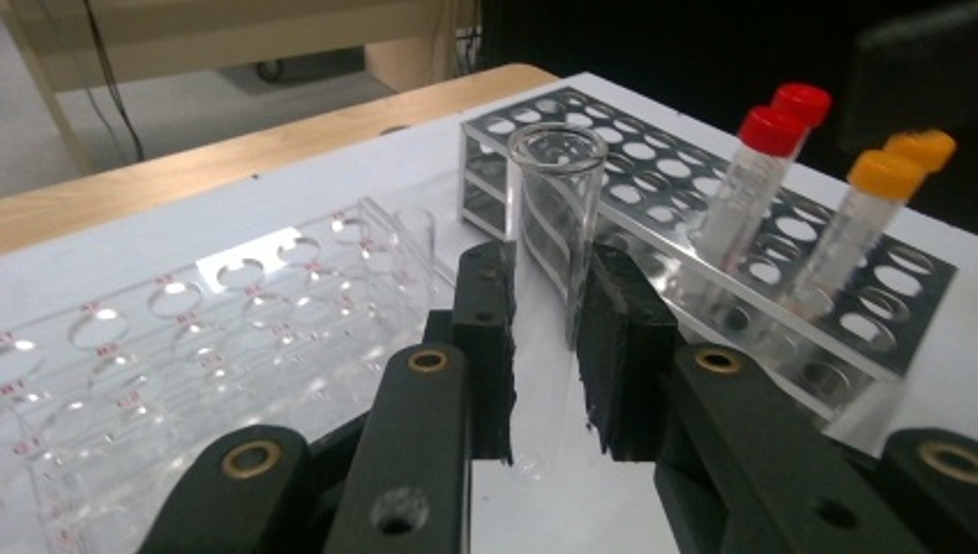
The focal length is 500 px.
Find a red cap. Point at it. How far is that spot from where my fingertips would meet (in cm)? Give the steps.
Where the fingertips would meet: pixel (533, 286), depth ~ 11.2 cm
Red cap: pixel (771, 130), depth ~ 18.4 cm
Forward = object depth - fingertip depth = 18.4 - 11.2 = 7.2 cm
Right of the fingertips ~ 9.5 cm
Down from the fingertips ~ -5.6 cm
Distance = sqrt(forward**2 + right**2 + down**2) = sqrt(7.2**2 + 9.5**2 + (-5.6)**2) = 13.2 cm
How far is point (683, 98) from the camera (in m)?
1.089
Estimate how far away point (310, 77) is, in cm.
220.3
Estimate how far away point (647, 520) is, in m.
0.208
